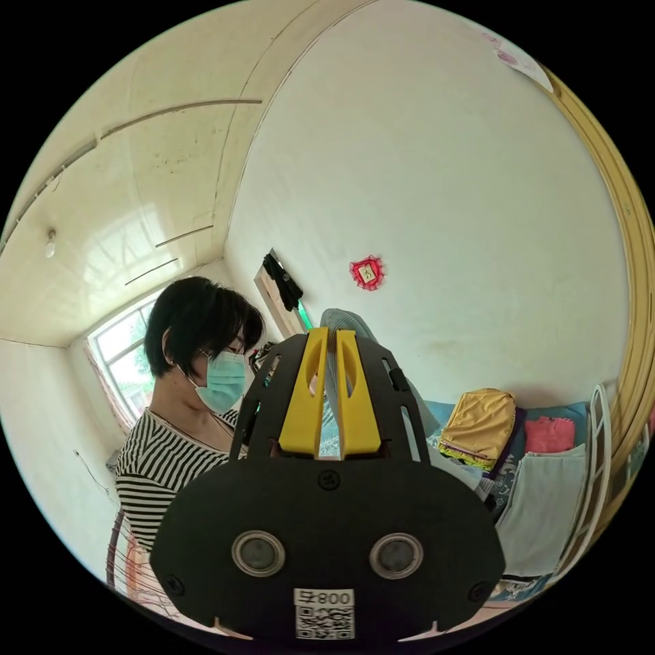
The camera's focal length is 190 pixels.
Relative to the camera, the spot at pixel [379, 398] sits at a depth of 7.4 centimeters.
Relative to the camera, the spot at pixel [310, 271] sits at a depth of 206.2 centimeters.
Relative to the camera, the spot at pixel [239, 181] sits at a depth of 211.2 centimeters.
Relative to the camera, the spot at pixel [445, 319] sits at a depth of 118.3 centimeters.
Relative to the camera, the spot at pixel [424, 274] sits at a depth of 114.7 centimeters.
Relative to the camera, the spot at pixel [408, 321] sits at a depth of 143.6 centimeters.
